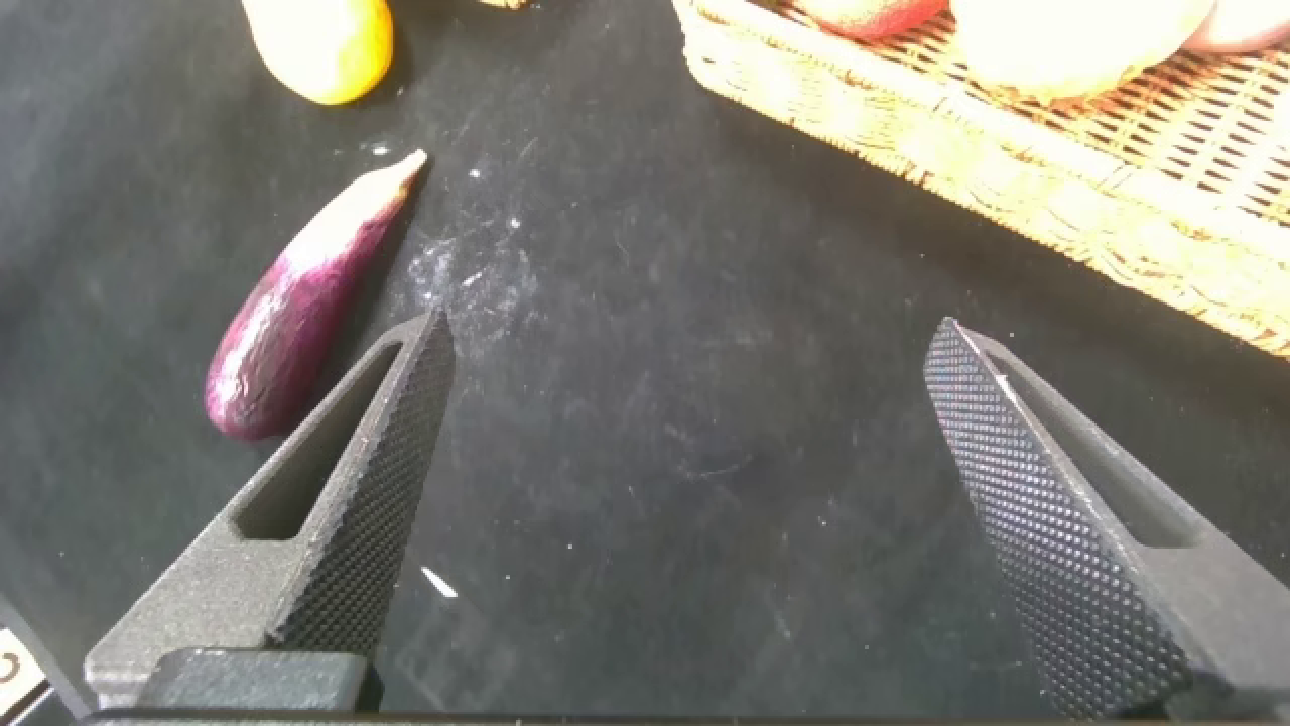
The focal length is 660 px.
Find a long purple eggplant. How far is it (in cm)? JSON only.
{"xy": [279, 333], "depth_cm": 32.2}
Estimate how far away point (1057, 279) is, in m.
0.252
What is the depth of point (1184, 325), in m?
0.237
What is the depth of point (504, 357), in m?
0.320
